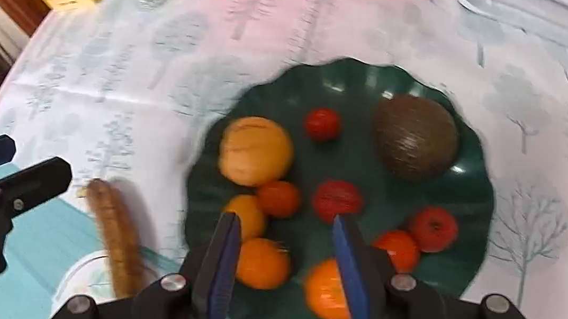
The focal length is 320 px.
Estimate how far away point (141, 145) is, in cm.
32.2
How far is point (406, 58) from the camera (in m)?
0.300
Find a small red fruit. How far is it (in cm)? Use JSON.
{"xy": [433, 227], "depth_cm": 19.8}
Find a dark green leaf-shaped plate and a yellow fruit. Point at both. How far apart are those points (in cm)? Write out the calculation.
Dark green leaf-shaped plate: pixel (278, 318), depth ≈ 21.0 cm
Yellow fruit: pixel (257, 151), depth ≈ 22.9 cm
Difference across the image ≈ 12.3 cm
Depth difference = 22.9 − 21.0 = 1.9 cm
Straight-line distance = √(difference across the image² + depth difference²) = √(12.3² + 1.9²) = 12.4 cm
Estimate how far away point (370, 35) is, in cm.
32.2
